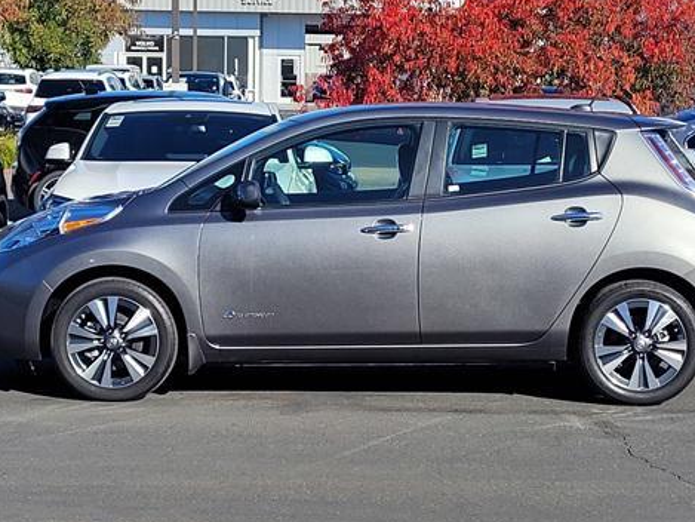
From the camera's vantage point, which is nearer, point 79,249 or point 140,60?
point 79,249

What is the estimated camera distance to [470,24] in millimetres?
15997

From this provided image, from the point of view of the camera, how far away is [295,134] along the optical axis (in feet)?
25.8

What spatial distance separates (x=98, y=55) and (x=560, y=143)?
39279 millimetres

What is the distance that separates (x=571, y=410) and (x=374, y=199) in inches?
63.6

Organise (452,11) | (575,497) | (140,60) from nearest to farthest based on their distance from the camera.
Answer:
(575,497) → (452,11) → (140,60)

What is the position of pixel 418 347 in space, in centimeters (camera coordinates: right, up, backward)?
(39, -48, -774)

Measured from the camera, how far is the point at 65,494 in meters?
6.13

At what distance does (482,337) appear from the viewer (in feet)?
25.4

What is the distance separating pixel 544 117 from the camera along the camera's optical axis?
794 centimetres

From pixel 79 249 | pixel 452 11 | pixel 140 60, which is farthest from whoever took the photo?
pixel 140 60

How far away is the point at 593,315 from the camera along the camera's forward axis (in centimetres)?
773

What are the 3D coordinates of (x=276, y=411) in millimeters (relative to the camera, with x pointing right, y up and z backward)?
(-393, -830, -7707)

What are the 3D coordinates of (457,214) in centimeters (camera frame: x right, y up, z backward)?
(61, 26, -770)

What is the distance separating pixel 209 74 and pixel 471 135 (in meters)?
35.7

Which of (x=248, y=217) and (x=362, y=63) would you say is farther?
(x=362, y=63)

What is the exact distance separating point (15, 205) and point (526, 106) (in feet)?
37.7

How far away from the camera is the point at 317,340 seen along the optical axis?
772 cm

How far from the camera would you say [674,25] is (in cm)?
1649

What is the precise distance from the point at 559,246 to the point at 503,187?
0.47 metres

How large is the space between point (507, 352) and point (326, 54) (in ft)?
34.2

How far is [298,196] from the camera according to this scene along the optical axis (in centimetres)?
792

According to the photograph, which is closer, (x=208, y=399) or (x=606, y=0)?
(x=208, y=399)
